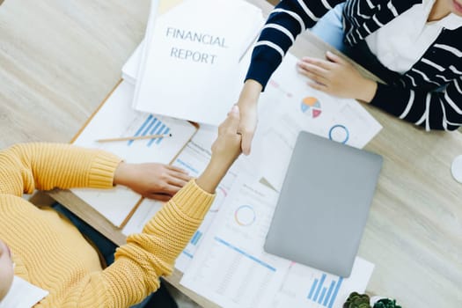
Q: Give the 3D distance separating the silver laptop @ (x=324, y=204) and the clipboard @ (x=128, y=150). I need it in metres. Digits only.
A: 0.5
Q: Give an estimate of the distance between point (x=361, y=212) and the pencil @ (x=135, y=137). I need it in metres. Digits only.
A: 0.6
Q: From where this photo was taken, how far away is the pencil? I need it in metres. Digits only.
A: 1.5
